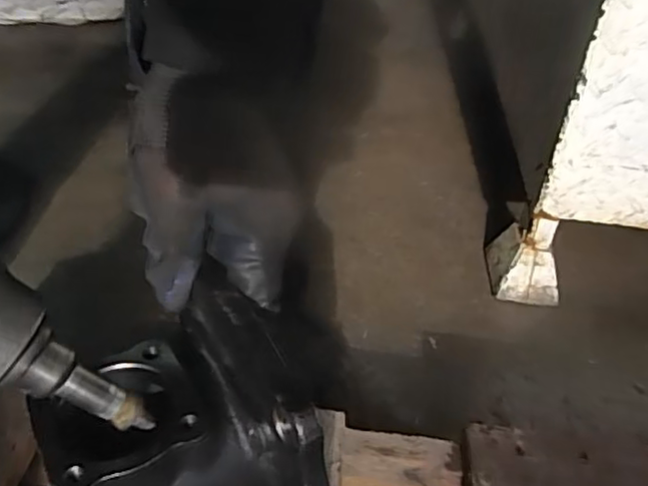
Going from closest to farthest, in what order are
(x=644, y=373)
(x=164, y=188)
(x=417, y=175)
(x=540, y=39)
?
(x=164, y=188) < (x=644, y=373) < (x=540, y=39) < (x=417, y=175)

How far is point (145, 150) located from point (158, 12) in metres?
0.066

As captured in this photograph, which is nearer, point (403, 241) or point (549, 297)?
point (549, 297)

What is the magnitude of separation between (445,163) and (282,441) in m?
0.768

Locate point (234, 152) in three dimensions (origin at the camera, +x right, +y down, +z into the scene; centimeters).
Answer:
(-4.1, -4.1, 28.1)

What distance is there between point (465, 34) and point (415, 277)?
0.900m

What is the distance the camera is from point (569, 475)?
410 mm

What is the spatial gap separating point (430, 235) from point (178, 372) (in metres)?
0.573

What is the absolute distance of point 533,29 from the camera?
78.9 centimetres

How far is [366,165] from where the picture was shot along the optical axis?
94.3 centimetres

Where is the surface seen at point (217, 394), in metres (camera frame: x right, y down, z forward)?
(-0.050, 0.070, 0.288)

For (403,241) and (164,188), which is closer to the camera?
(164,188)

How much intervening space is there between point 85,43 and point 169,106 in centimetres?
127.9

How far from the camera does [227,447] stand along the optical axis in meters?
0.281

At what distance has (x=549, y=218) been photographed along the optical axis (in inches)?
26.16

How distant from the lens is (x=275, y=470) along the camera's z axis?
0.939 ft

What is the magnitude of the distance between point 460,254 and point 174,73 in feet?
1.889

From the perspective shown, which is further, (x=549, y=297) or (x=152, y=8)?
(x=549, y=297)

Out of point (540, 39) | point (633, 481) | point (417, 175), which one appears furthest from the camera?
point (417, 175)

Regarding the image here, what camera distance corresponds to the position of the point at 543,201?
2.152 ft

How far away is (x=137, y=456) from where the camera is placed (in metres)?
0.261

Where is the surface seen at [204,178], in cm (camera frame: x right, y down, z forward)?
(-5.3, -2.9, 27.5)

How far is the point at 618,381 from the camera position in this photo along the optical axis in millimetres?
630
